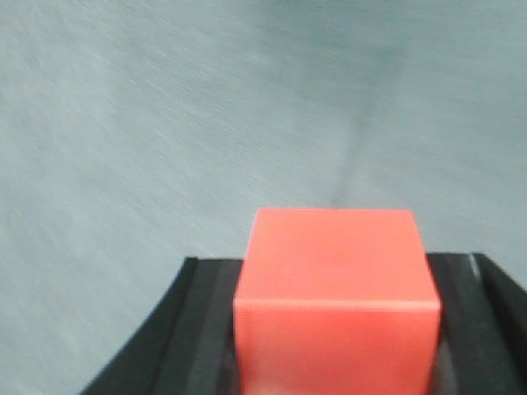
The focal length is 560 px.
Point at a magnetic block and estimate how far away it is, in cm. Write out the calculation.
Location: (339, 302)
Opposite edges: (234, 320), (438, 320)
Size in the image = 438 − 234 = 204 px
Actual size ≈ 3.3 cm
Distance = focal length × actual size / size in the image = 560 × 3.3 / 204 = 9.1 cm
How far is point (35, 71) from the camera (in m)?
0.222
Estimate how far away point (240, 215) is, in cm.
22.8
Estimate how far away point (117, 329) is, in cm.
24.1
